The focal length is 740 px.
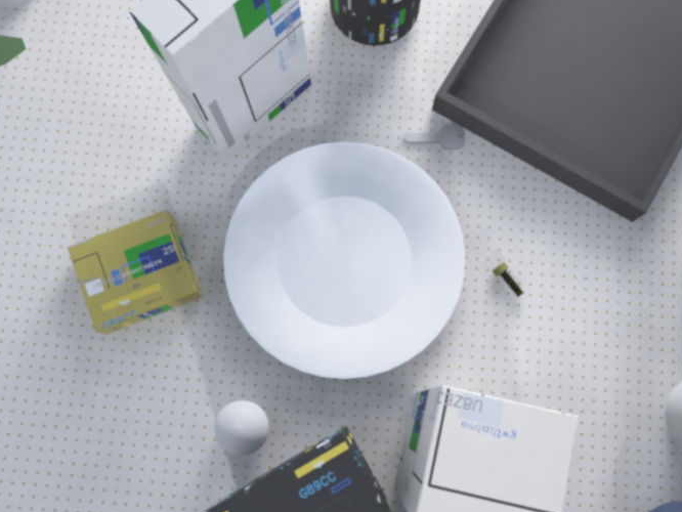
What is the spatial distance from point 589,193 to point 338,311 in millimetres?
220

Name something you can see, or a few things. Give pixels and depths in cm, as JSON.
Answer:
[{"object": "bolt", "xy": [507, 278], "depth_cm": 57.2}, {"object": "ball", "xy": [241, 428], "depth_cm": 52.4}]

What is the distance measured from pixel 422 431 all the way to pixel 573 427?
3.60 inches

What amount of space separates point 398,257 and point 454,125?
0.12 meters

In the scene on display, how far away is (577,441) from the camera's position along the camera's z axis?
0.55 metres

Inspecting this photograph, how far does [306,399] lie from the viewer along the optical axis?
1.856 ft

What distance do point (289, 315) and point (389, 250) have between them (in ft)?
0.31

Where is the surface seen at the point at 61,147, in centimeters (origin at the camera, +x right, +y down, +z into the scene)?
(-22.6, -8.7, 61.1)

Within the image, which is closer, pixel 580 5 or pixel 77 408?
pixel 77 408

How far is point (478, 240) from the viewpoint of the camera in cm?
58.8

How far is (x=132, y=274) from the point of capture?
1.848ft

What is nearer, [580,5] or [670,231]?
[670,231]

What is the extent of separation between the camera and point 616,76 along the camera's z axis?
610mm

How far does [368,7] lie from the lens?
560 mm

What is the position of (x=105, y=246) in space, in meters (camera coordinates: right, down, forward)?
(-0.178, -0.007, 0.568)

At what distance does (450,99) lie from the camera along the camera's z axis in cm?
58.1

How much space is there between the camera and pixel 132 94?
0.62 metres
